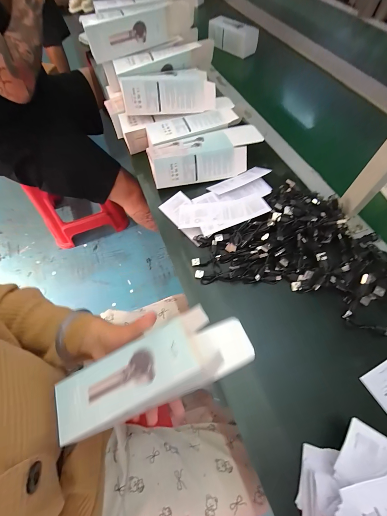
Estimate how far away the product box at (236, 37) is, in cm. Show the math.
Edge pixels: (208, 28), (257, 46)
True span ~ 17.2 cm
Span in the image = sqrt((257 - 208)**2 + (46 - 28)**2) = 52 px
Focal length ~ 230 px
Distance from the camera = focal length * true span / span in the image = 230 * 17.2 / 52 = 76.1 cm
